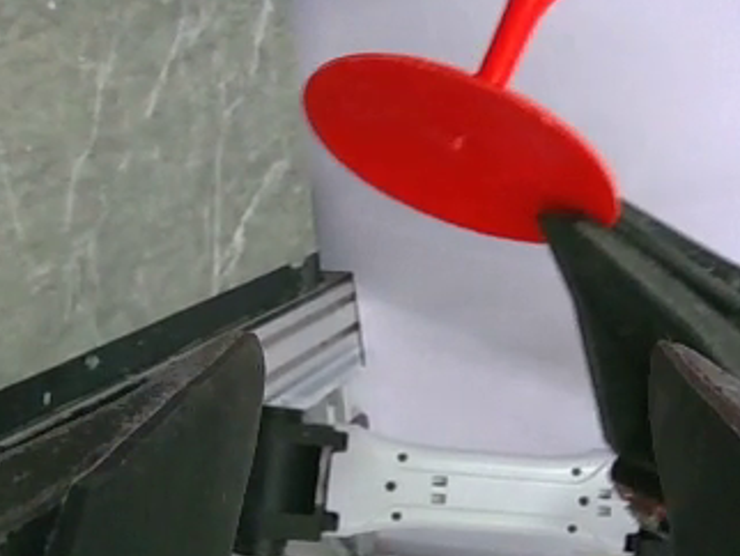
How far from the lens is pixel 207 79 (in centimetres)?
67.4

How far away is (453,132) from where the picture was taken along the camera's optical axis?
0.622 ft

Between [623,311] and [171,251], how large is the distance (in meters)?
0.482

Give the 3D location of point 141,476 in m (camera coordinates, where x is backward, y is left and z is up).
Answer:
(-0.103, 0.025, -0.022)

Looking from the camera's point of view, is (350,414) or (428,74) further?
(350,414)

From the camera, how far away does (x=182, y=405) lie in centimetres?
11.8

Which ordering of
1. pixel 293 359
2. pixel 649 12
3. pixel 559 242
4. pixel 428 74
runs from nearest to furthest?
pixel 428 74 → pixel 559 242 → pixel 649 12 → pixel 293 359

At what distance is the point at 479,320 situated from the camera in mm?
810

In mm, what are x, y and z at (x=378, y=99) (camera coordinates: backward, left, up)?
(-188, -2, 37)

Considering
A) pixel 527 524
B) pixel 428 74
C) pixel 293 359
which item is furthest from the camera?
pixel 293 359

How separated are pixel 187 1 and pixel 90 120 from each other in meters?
0.131

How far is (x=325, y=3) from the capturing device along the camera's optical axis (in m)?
0.798

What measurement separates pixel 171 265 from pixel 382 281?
0.251 meters

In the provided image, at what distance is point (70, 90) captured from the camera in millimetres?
562

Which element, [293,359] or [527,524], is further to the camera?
[293,359]

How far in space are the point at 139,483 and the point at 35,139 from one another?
482mm

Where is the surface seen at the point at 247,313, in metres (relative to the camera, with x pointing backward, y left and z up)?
(-0.746, 0.098, -0.028)

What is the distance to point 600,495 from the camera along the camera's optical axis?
54.8 cm

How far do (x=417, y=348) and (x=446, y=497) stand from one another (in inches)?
12.44

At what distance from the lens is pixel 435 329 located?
0.834 metres

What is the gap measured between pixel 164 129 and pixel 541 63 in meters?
0.303

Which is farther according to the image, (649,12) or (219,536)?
(649,12)

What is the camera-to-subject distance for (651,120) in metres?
0.695
